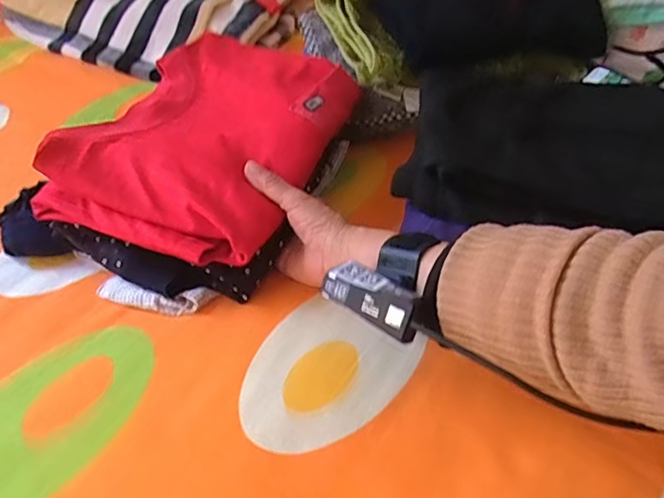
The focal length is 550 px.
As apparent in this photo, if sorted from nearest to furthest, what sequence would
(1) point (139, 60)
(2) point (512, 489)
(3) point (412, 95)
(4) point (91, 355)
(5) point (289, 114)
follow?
1. (2) point (512, 489)
2. (4) point (91, 355)
3. (5) point (289, 114)
4. (3) point (412, 95)
5. (1) point (139, 60)

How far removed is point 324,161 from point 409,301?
29.7cm

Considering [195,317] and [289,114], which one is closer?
[195,317]

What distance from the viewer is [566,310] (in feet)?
0.970

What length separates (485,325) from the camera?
1.089ft

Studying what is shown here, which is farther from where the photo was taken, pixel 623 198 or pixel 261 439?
pixel 623 198

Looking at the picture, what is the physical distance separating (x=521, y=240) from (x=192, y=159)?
11.55 inches

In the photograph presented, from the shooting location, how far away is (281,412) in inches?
15.62

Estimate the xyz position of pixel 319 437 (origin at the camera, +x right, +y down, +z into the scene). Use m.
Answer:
(-0.009, 0.133, 0.387)

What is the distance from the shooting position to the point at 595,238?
30.3 cm

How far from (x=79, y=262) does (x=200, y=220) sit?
14.7cm

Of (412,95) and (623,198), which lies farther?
(412,95)

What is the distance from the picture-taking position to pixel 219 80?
593mm

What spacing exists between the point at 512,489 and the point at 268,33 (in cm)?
71.7

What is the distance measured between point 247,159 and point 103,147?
125 millimetres

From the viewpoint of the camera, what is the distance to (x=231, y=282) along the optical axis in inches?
18.34

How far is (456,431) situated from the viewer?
392 mm

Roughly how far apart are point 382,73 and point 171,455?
42.4 cm

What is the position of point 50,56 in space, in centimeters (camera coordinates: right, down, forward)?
(-41.6, -28.5, 81.3)

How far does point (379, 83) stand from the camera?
602 mm

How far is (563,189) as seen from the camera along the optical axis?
1.457ft

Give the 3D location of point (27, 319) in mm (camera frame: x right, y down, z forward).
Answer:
(-264, 61, 477)

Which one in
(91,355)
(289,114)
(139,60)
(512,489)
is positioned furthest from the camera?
(139,60)
